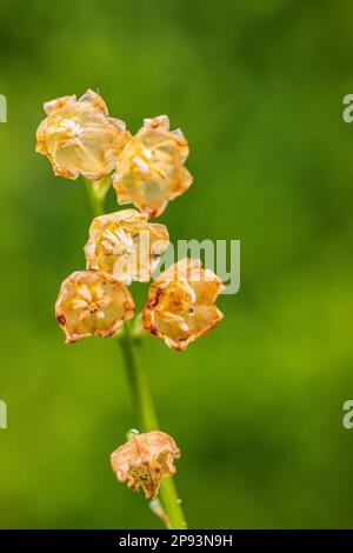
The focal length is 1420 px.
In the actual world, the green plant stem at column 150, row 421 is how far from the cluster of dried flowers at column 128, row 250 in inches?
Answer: 0.6 inches
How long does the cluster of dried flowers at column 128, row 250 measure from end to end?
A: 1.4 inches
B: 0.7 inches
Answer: A
